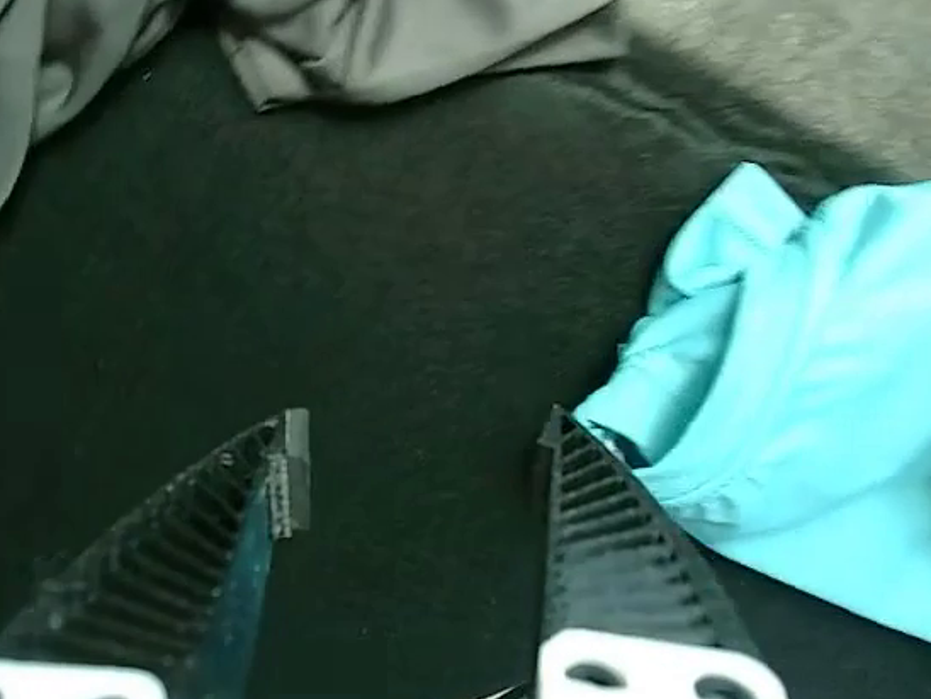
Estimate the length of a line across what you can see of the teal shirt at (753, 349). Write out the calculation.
Actual size ≈ 13.3 cm
Endpoints: (753, 165), (753, 567)
Size in the image = 567 − 165 = 402 px
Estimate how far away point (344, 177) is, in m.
0.248
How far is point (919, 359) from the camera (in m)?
0.235
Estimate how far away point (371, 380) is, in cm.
26.0
